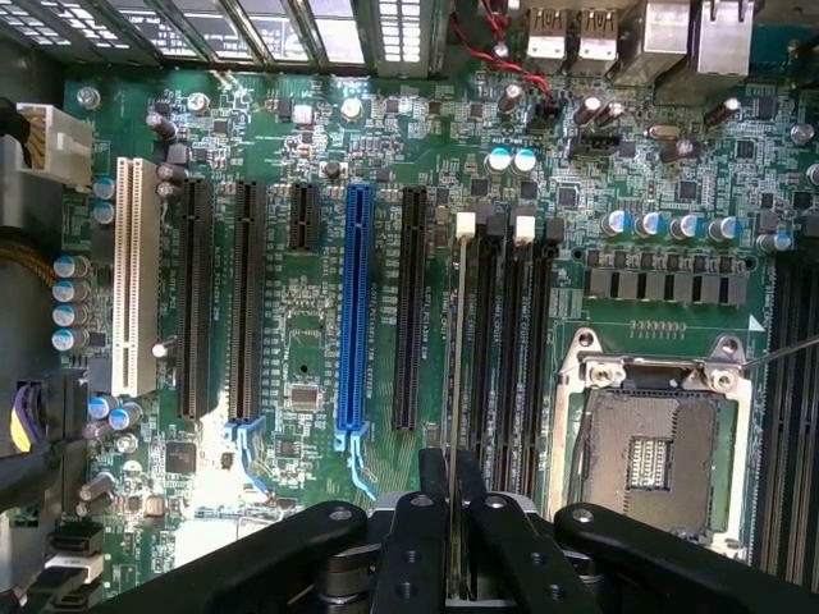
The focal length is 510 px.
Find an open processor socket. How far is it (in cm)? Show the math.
Pixel: (653, 448)
Endpoints: (552, 438), (747, 447)
Span in the image = sqrt((747 - 552)^2 + (447 - 438)^2) = 195 px
Actual span ≈ 7.7 cm
Depth = focal length * actual span / span in the image = 510 * 7.7 / 195 = 20.1 cm
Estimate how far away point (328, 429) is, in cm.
19.6
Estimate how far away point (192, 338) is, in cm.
18.4
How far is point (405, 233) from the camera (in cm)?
18.4
